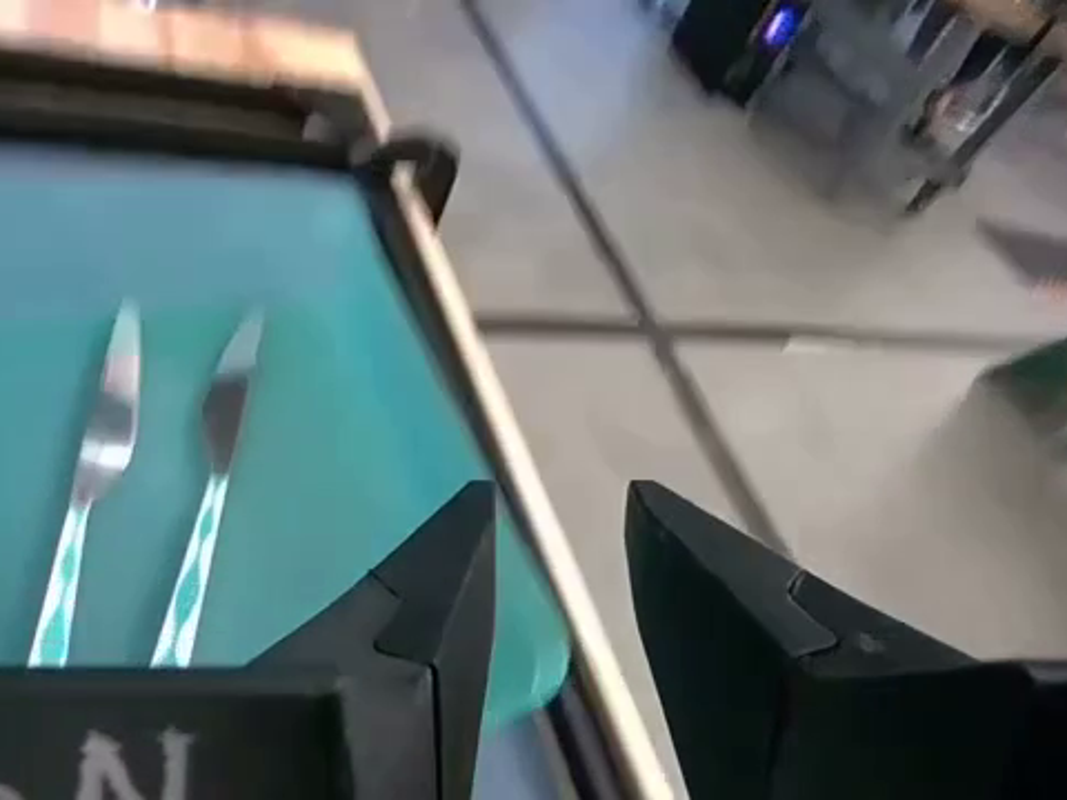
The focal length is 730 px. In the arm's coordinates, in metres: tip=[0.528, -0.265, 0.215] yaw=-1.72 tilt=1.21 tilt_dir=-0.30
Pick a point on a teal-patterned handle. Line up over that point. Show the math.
Teal-patterned handle: at (190, 590)
Where the gripper would land: below the image
Gap right in the image ≈ -0.066 m
Gap up in the image ≈ 0.077 m
Image right, in the arm's axes = (cos(yaw), sin(yaw)) = (cos(-1.72), sin(-1.72)) = (-0.149, -0.989)
Image up, in the arm's axes = (-sin(yaw), cos(yaw)) = (0.989, -0.149)
Move = gap right × image right + gap up × image up = -0.066 × (-0.149, -0.989) + 0.077 × (0.989, -0.149) = (0.086, 0.054) m
Target = tip + move = (0.528, -0.265) + (0.086, 0.054) = (0.614, -0.211) m
Distance to move = √(0.086² + 0.054²) = 0.102 m
Lined up already (within 0.02 m)? 0.102 ≥ 0.02, so no
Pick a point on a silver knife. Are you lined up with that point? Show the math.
Silver knife: at (225, 403)
Where the gripper would land: below the image
Gap right in the image ≈ -0.079 m
Gap up in the image ≈ 0.168 m
Image right, in the arm's axes = (cos(yaw), sin(yaw)) = (cos(-1.72), sin(-1.72)) = (-0.149, -0.989)
Image up, in the arm's axes = (-sin(yaw), cos(yaw)) = (0.989, -0.149)
Move = gap right × image right + gap up × image up = -0.079 × (-0.149, -0.989) + 0.168 × (0.989, -0.149) = (0.178, 0.053) m
Target = tip + move = (0.528, -0.265) + (0.178, 0.053) = (0.706, -0.212) m
Distance to move = √(0.178² + 0.053²) = 0.186 m
Lined up (within 0.02 m)? 0.186 ≥ 0.02, so no
